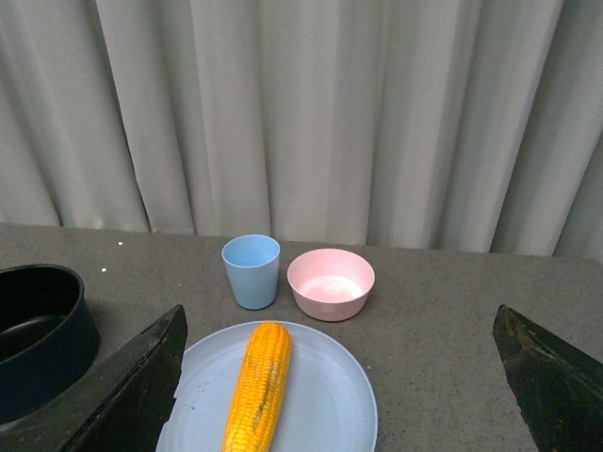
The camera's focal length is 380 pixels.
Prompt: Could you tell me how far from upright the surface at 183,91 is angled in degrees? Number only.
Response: 0

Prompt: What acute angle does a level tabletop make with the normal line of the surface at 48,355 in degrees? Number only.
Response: 6

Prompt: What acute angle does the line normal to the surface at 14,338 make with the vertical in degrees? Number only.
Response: 6

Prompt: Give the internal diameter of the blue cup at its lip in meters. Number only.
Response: 0.070

